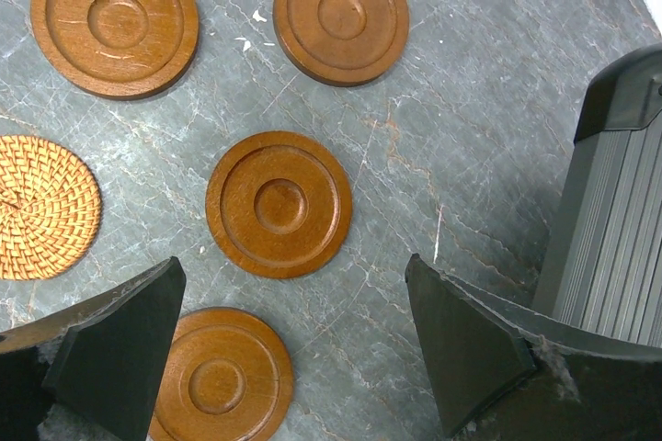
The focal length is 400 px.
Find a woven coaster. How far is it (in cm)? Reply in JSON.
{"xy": [17, 207], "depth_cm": 26.4}
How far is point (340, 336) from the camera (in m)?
0.310
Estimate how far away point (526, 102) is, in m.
0.351
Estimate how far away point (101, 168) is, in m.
0.280
